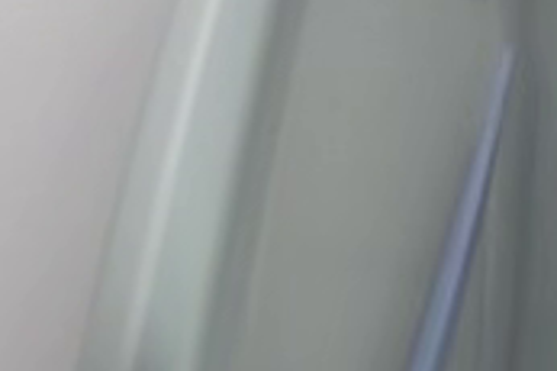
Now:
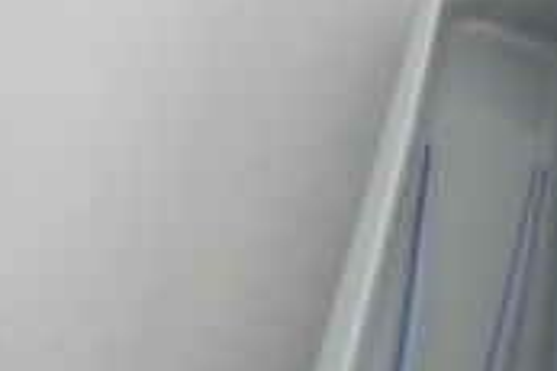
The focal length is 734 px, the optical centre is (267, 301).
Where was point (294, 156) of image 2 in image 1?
[79, 147]
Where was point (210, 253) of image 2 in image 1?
out of view
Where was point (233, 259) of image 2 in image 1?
out of view
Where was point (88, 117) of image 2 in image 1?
out of view
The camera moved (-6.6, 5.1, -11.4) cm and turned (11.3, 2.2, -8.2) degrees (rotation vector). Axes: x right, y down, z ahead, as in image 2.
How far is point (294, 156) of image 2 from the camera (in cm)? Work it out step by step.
In image 1: (79, 147)
Lens distortion: too large to triangulate
Depth ≈ 30.7 cm
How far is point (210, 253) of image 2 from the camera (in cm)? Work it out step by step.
In image 1: out of view, so can't triangulate
Depth ≈ 28.1 cm
